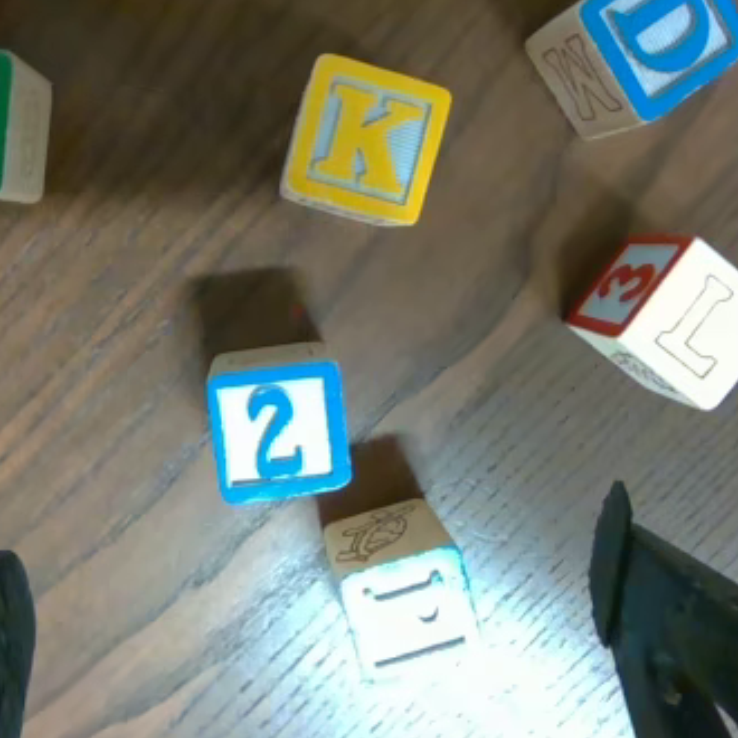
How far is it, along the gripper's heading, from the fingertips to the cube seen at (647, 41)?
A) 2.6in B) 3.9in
B
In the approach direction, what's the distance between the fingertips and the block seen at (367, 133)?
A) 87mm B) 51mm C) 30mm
A
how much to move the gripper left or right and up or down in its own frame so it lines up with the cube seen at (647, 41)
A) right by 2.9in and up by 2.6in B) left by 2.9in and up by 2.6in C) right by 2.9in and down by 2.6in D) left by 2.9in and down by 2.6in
A
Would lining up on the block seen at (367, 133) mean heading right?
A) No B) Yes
B
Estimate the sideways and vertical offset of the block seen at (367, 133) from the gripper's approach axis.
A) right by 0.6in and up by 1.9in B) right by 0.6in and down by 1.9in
A
